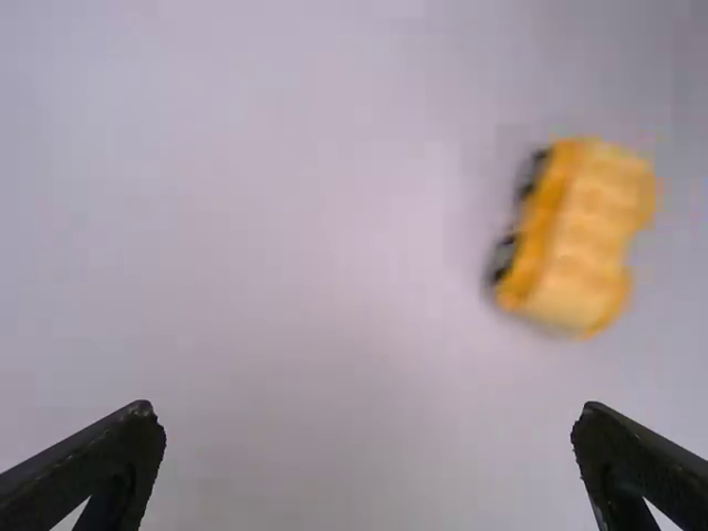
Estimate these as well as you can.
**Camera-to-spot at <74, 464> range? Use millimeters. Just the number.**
68

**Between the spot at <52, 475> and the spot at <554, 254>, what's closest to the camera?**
spot at <52, 475>

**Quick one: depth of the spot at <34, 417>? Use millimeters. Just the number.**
231

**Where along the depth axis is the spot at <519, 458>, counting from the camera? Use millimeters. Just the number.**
226

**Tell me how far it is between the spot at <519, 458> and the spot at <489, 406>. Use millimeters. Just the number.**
31

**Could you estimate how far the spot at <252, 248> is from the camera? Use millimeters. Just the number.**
235

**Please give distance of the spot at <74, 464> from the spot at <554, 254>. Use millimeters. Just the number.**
202

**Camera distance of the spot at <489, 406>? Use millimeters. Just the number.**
228

